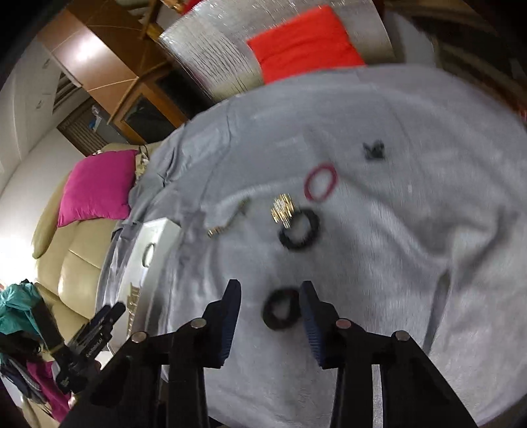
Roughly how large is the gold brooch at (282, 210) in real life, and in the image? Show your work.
Real size ≈ 4.0 cm
Edge pixels: (279, 222), (287, 194)
Size in the image = √((287 − 279)² + (222 − 194)²) = 29 px
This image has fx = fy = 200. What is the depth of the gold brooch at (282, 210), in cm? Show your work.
Depth = focal length × real size / size in the image = 200 × 4.0 / 29 = 27.6 cm
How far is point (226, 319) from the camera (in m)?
0.085
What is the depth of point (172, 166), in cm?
66.2
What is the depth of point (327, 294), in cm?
18.6
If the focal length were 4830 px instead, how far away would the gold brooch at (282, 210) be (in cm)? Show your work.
Depth = focal length × real size / size in the image = 4830 × 4.0 / 29 = 666.2 cm
